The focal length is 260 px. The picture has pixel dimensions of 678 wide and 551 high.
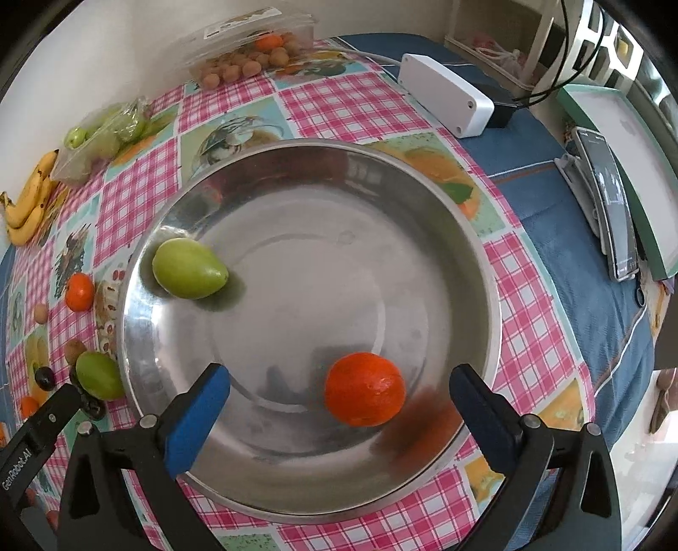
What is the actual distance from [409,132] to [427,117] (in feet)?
0.130

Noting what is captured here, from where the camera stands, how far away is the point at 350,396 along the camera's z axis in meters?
0.113

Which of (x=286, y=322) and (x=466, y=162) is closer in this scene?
(x=286, y=322)

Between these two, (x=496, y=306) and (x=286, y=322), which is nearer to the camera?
(x=496, y=306)

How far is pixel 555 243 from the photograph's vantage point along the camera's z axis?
169 mm

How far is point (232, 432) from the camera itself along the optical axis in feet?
0.455

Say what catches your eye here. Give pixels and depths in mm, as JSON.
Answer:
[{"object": "white box", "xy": [444, 99], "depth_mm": 188}, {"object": "steel bowl", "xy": [424, 204], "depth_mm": 151}, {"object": "orange", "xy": [365, 393], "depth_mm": 111}, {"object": "green fruit", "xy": [189, 268], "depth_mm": 139}]

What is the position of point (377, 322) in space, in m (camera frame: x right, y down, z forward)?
(0.025, 0.019, 0.158)

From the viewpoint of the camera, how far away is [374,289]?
16.4 centimetres

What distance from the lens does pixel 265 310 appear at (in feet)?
0.535

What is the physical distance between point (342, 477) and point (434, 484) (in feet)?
0.195

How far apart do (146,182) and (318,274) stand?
0.731 ft

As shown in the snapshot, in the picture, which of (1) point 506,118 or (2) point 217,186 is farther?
(1) point 506,118

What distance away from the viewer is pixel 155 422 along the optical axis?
60mm

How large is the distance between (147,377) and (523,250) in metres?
0.289

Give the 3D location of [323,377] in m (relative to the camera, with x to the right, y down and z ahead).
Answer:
(-0.008, 0.051, 0.150)

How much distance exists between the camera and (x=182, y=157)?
210mm

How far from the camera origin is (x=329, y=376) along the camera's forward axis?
124mm
